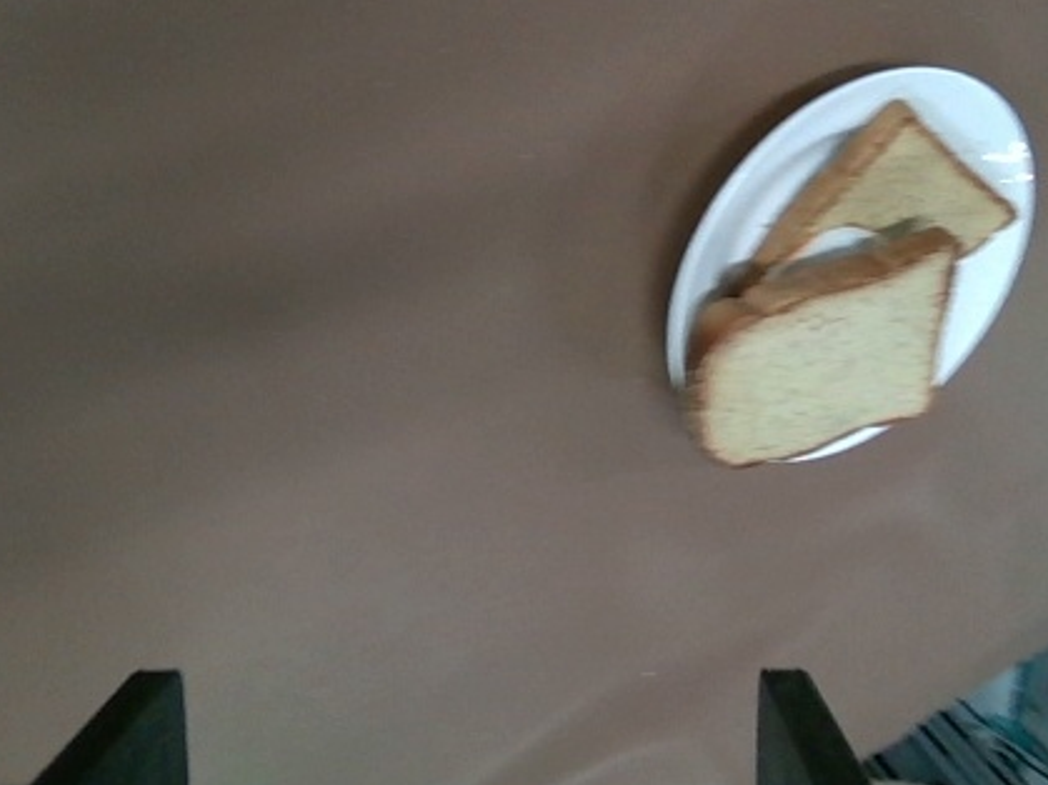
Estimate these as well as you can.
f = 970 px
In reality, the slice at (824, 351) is 14 cm wide.
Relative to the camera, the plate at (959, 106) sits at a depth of 47 cm.
